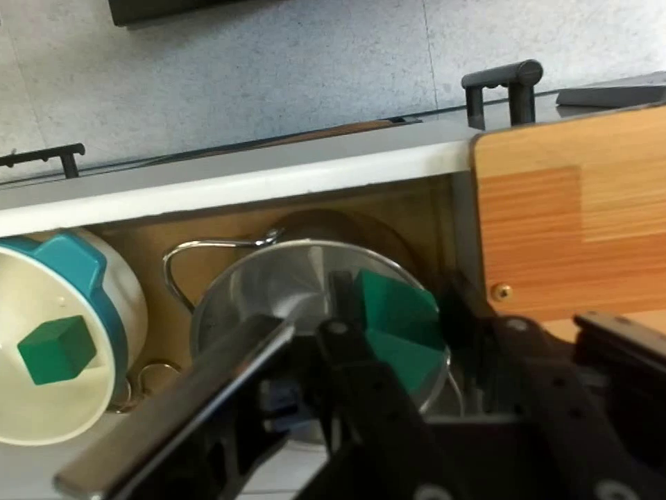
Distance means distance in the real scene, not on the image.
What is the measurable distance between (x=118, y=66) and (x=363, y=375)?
0.798 metres

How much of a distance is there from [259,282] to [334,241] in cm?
4.4

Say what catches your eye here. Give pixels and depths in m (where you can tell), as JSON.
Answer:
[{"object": "steel pot", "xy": [286, 277], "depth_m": 0.250}, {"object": "green block", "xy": [397, 312]}, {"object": "wooden counter", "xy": [639, 223], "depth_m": 0.189}]

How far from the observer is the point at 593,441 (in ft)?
0.262

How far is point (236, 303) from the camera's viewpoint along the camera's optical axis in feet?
0.840

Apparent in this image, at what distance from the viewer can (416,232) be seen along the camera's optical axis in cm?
28.9

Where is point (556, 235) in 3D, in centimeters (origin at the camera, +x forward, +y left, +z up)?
(19.4, -8.4, 0.5)

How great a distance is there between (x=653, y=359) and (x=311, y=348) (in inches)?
2.93

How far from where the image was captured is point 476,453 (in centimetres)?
8.6

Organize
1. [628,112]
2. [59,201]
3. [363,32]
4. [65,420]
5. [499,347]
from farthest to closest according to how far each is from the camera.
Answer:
1. [363,32]
2. [65,420]
3. [59,201]
4. [628,112]
5. [499,347]

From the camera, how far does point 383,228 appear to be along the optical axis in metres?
0.285

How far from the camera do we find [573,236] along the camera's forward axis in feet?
0.634

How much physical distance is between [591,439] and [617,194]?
0.439 feet

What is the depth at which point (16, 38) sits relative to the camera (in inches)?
29.95

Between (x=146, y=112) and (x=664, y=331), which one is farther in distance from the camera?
(x=146, y=112)

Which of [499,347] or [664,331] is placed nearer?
[499,347]

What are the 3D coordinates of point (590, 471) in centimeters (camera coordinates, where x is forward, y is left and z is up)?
(7.3, -3.6, -3.2)

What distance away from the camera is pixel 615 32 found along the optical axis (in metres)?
0.682
